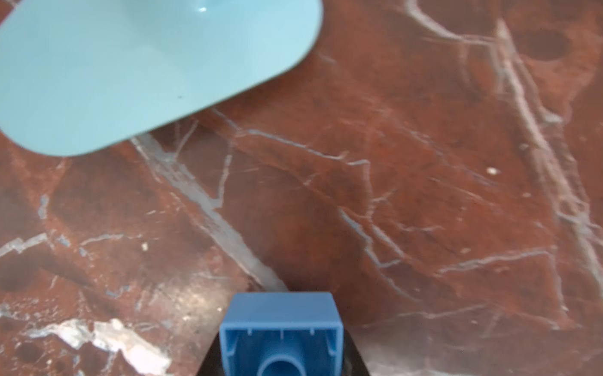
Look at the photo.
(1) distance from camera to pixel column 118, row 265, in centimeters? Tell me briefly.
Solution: From the lens, pixel column 118, row 265 is about 9.9 centimeters away.
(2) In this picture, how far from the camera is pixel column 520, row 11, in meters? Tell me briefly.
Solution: Relative to the camera, pixel column 520, row 11 sits at a depth of 0.091 meters.
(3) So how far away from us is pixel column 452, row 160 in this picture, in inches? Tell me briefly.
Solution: Pixel column 452, row 160 lies at roughly 3.7 inches from the camera.
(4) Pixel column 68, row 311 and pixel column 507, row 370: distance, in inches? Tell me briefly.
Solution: The distance from pixel column 68, row 311 to pixel column 507, row 370 is 6.0 inches.
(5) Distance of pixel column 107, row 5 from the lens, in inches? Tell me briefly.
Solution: The estimated depth of pixel column 107, row 5 from the camera is 2.9 inches.
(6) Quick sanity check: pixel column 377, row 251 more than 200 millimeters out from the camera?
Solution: No.
